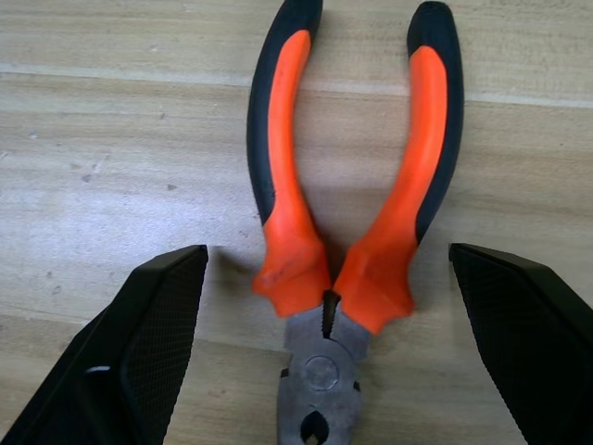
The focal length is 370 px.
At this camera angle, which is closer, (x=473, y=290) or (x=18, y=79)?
(x=473, y=290)

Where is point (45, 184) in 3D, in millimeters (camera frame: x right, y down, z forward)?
(-79, -12, 117)

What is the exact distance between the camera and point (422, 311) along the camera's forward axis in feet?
0.347

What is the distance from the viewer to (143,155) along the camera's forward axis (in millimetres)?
116

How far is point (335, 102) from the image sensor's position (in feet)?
0.369

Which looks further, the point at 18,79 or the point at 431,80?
the point at 18,79

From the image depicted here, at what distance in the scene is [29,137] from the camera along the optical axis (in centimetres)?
11.9

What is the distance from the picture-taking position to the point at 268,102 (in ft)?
0.326

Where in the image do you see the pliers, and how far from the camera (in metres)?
[381, 264], 0.093 metres

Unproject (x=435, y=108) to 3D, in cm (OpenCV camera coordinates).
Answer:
(3.8, -3.0, 9.6)

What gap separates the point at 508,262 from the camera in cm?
7.7

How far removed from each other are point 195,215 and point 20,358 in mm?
71

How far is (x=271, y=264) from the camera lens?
0.096 metres

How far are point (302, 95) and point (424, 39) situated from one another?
0.038m

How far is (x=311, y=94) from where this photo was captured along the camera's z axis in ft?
0.371

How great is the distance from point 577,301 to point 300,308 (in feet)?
0.190

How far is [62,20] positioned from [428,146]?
0.126m
